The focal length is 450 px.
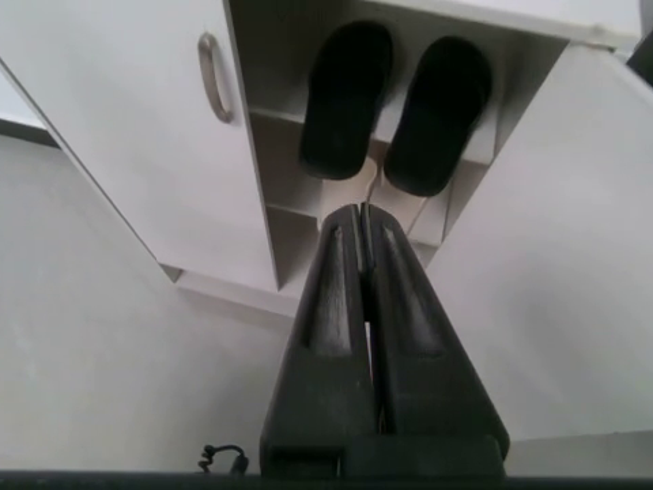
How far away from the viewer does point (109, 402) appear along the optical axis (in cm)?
108.1

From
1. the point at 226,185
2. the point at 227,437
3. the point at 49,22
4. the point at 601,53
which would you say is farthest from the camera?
the point at 227,437

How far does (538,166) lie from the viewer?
0.423 meters

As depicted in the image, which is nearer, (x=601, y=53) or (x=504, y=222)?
(x=601, y=53)

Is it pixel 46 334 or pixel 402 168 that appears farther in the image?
pixel 46 334

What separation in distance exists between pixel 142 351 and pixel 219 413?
10.03 inches

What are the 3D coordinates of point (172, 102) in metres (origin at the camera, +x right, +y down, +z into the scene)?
(-0.176, -0.163, 0.507)

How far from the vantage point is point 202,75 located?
1.380 feet

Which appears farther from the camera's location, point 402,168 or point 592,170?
point 402,168

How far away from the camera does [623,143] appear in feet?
1.067

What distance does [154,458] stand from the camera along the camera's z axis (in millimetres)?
1034

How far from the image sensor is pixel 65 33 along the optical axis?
17.87 inches

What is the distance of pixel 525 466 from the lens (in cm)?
102.3

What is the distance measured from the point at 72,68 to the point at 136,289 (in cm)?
78.1

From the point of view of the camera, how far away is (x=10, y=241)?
1223mm

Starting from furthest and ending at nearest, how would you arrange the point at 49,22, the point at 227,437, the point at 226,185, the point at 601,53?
the point at 227,437 → the point at 226,185 → the point at 49,22 → the point at 601,53

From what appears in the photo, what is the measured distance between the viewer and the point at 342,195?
0.767m

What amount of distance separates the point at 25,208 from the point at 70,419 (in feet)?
1.987

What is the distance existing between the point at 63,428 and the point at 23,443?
94 mm

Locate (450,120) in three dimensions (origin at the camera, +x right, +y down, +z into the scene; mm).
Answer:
(153, -153, 540)

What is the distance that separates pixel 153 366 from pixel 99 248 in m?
0.365

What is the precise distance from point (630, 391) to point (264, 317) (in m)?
0.845

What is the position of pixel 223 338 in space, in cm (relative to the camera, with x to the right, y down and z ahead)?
(-26.1, 23.8, 113.2)
